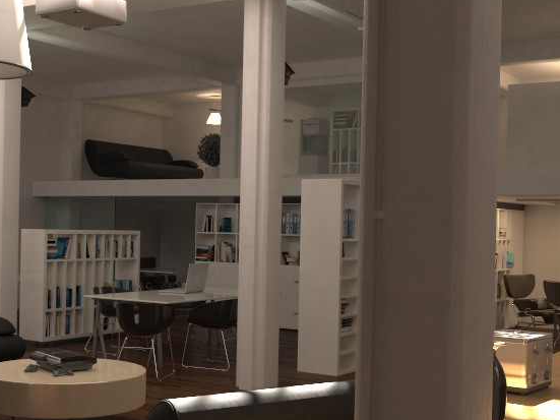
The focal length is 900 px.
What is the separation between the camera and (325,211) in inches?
493

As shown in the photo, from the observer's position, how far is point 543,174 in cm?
1481

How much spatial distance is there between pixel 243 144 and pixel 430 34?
8085 mm

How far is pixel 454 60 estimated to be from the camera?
3.19 metres

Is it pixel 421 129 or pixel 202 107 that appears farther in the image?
pixel 202 107

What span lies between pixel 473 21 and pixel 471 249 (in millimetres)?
799

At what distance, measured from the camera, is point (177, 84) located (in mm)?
19838

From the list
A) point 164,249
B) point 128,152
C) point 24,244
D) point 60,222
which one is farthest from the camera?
point 164,249

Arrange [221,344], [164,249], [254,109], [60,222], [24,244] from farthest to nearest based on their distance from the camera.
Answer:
1. [164,249]
2. [60,222]
3. [221,344]
4. [24,244]
5. [254,109]

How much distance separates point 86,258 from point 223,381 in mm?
4472

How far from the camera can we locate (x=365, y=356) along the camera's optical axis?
10.9ft

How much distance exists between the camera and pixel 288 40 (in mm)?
16034

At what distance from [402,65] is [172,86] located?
17.0 metres

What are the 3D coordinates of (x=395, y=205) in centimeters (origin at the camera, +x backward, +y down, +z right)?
(-328, -1, 42)

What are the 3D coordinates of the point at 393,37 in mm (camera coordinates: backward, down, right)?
(-3310, -625, 410)

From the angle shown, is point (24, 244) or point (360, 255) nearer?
point (360, 255)

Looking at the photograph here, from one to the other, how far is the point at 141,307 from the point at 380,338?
851 cm

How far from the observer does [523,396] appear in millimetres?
4699

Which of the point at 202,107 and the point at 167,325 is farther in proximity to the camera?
the point at 202,107

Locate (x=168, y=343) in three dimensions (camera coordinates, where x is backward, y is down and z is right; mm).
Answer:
(-15283, 2278, -1913)

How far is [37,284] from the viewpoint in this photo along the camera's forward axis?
14.2m

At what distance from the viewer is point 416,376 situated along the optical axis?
322cm

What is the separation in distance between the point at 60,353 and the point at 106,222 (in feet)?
38.3
